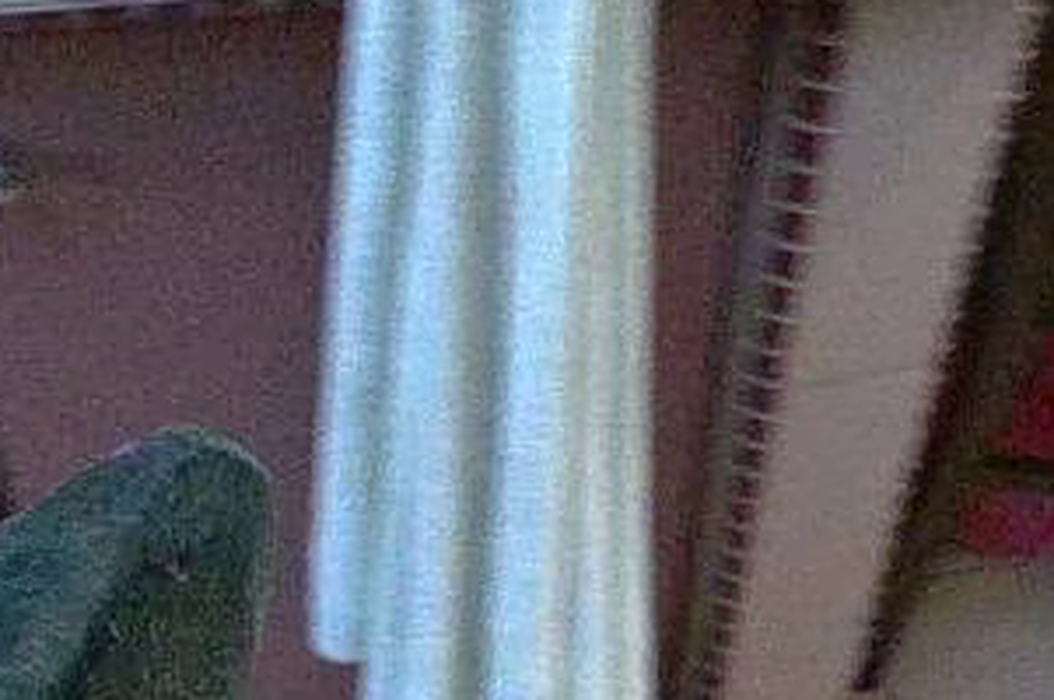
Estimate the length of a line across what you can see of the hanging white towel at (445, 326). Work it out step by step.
Real size: about 11.7 cm
Opposite edges: (326, 325), (648, 328)
Size in the image = sqrt((648 - 326)^2 + (328 - 325)^2) = 322 px
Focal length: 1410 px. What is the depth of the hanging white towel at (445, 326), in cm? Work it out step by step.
Depth = focal length * real size / size in the image = 1410 * 11.7 / 322 = 51.2 cm
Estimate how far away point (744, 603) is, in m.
0.789
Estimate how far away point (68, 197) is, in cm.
52.7
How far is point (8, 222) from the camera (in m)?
0.528
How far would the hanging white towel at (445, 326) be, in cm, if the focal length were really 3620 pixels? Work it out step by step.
Depth = focal length * real size / size in the image = 3620 * 11.7 / 322 = 131.5 cm
